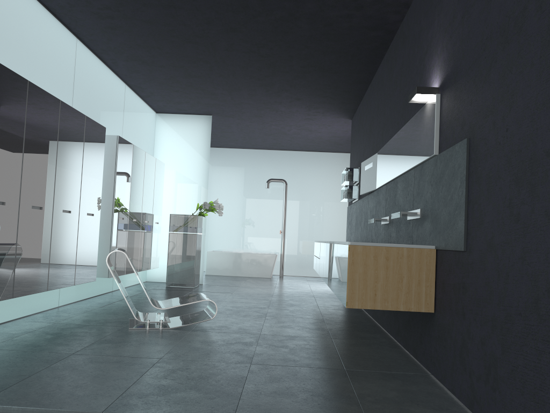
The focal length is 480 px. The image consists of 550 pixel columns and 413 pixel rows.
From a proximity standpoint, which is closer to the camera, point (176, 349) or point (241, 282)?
point (176, 349)

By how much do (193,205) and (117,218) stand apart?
3.15 meters

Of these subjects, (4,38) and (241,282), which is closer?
(4,38)

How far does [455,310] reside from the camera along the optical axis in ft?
11.5

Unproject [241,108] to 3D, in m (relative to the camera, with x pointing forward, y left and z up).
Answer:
(10.06, 0.70, 2.28)

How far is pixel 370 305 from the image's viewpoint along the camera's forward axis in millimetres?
3994

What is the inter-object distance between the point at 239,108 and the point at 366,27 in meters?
4.44

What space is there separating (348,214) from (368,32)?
4627 millimetres

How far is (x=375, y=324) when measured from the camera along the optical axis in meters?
6.39

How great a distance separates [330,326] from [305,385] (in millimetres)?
2593

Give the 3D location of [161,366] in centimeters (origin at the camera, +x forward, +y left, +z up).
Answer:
(387, 92, -121)

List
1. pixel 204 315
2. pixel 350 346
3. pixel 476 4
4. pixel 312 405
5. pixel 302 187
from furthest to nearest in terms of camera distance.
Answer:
pixel 302 187 > pixel 204 315 > pixel 350 346 > pixel 476 4 > pixel 312 405

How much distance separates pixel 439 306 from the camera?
3.89 m

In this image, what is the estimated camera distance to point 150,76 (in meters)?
8.24

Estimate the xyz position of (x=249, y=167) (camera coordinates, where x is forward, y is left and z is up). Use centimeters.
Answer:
(1445, 77, 150)

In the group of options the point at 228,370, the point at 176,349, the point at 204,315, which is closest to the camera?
the point at 228,370

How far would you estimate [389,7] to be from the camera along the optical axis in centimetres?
546

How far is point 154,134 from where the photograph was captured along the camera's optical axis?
35.1 ft

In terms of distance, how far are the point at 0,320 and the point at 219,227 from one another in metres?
9.28

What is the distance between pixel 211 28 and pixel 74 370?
14.8 ft

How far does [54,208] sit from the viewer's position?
5515mm

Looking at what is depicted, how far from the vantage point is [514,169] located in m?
2.68
